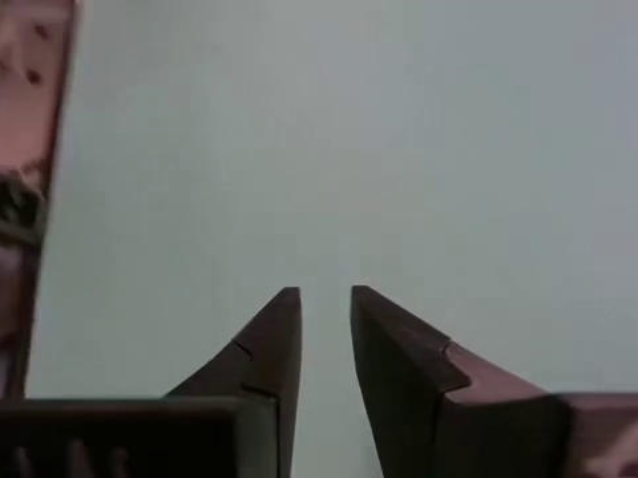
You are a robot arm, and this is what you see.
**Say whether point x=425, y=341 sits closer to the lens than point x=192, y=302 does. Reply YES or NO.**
YES

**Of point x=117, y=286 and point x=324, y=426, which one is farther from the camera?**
point x=117, y=286

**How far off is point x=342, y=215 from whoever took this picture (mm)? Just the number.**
253

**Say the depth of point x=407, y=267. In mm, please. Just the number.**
229

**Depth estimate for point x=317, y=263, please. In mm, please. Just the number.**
247

